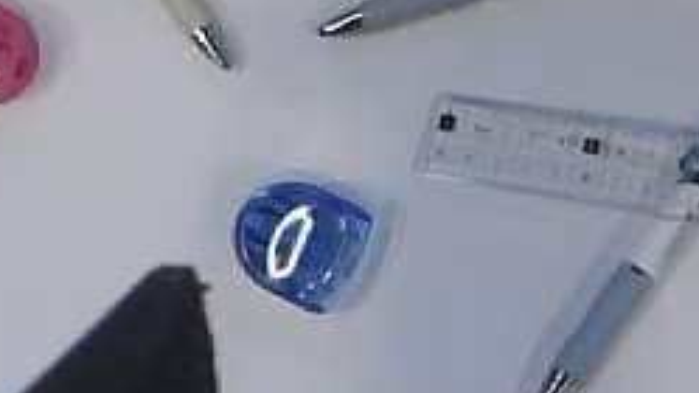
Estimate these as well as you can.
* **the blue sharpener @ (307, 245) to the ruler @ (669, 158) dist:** 5 in
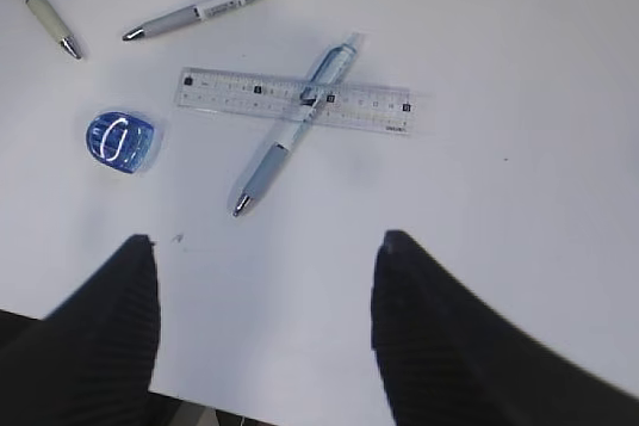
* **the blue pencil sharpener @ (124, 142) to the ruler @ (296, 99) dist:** 5 in
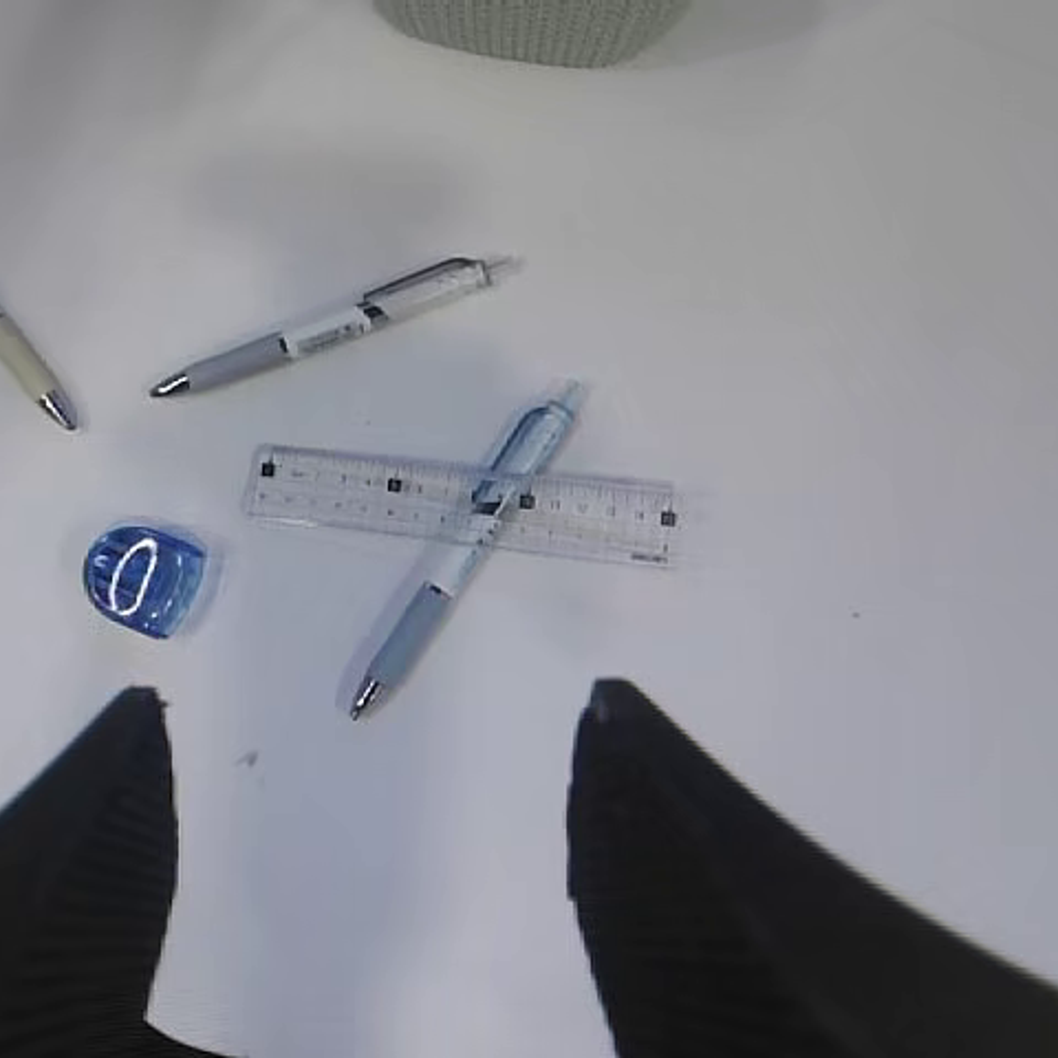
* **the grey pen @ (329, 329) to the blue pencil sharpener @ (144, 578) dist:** 5 in
